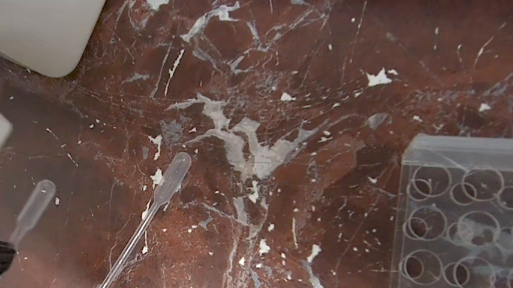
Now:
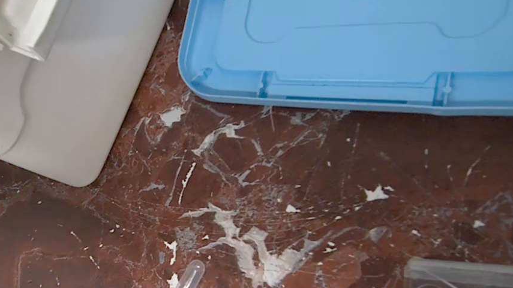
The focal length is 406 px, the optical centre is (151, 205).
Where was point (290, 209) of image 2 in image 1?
[285, 97]
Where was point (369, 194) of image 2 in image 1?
[371, 79]
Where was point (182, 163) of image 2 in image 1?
[169, 51]
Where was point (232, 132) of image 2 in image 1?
[226, 14]
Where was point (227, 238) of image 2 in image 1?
[216, 129]
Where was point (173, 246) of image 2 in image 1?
[157, 141]
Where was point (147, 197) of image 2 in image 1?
[130, 88]
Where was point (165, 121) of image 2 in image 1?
[152, 3]
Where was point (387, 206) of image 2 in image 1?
[389, 91]
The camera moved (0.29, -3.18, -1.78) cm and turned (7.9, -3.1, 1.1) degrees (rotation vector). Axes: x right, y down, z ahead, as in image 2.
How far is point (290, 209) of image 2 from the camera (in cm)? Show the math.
In image 1: (285, 97)
Lens distortion: small, but non-square pixels can throw off triangulation
Depth by eye ≈ 27.0 cm
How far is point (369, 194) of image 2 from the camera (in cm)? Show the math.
In image 1: (371, 79)
Lens distortion: small, but non-square pixels can throw off triangulation
Depth by eye ≈ 25.1 cm
